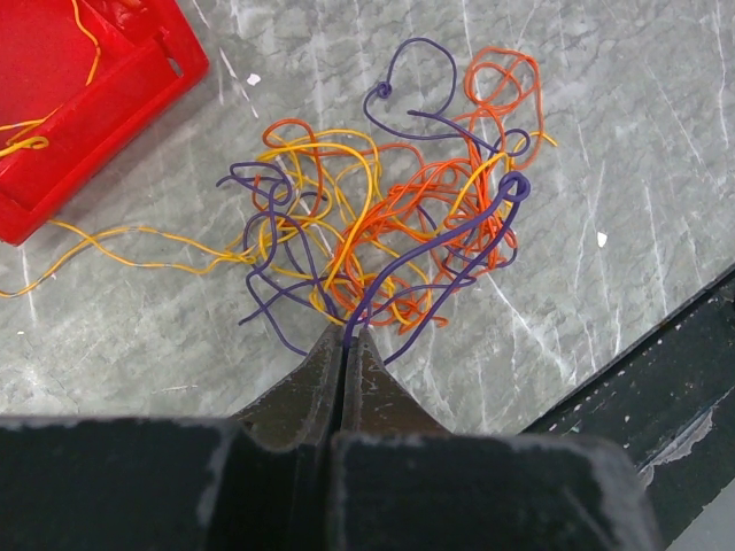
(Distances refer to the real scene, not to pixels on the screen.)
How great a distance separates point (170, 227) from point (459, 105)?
0.616 feet

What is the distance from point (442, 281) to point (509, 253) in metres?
0.050

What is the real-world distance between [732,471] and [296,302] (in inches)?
12.99

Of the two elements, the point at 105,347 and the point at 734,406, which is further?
the point at 734,406

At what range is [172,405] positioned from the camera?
24.4 cm

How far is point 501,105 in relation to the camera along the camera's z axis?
0.320 m

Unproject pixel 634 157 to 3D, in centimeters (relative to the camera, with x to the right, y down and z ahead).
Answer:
(19.1, -8.4, 35.1)

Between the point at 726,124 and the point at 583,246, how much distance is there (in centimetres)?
17.8

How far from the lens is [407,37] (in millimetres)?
304

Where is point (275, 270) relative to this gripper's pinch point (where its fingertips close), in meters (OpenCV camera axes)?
(-0.045, -0.021, 0.117)

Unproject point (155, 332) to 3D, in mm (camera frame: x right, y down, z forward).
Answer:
(-105, 28, 245)

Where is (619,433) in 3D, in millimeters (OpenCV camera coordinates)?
(166, 104, 323)

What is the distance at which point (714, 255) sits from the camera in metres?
0.366

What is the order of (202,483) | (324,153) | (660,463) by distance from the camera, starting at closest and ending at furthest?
(202,483) < (324,153) < (660,463)

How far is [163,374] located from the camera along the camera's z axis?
244mm

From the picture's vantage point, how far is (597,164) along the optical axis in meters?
0.340

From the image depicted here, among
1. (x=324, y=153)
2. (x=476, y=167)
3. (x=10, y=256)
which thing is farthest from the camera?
(x=476, y=167)

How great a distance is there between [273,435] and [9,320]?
0.217 meters

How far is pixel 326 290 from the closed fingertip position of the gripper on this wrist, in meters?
0.116

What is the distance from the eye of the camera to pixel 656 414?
333 millimetres

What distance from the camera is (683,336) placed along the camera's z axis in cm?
34.8

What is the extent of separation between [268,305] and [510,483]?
0.240m

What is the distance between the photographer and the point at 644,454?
0.326m

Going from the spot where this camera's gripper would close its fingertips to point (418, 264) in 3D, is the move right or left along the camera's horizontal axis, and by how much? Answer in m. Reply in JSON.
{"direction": "right", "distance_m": 0.035}

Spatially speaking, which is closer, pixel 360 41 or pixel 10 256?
pixel 10 256

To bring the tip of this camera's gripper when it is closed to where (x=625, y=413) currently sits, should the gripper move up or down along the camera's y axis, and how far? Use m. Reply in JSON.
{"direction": "down", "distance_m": 0.074}

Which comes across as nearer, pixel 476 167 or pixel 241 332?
pixel 241 332
